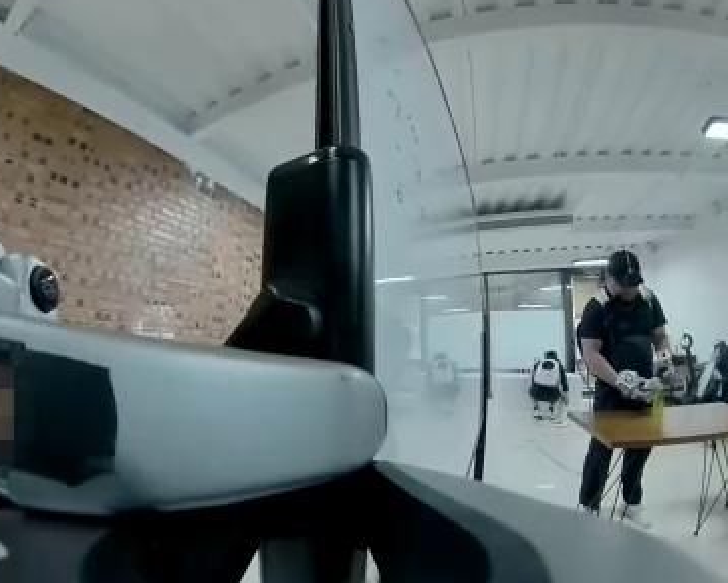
Depth check: is the point at [146, 263] in front of the point at [563, 243] from the camera's point of view?
yes
What depth does the camera see the point at [134, 200] at? Give it in metres. Digits only.
1.42
What's the camera depth reading for the point at [589, 170]? Give it in metres. Digits only.
2.32
is the camera less than 2m away from the point at [136, 323]
yes
In the actual world, the point at [136, 323] is how far from the point at [277, 138]? Give it in metres. Digits only.
1.70
What's the camera depth reading for the point at [277, 138]? Give it in metres. Digits only.
2.20
How far does the point at [180, 132] lie from the point of view of this shot? Give it in metres. Digits only.
1.75
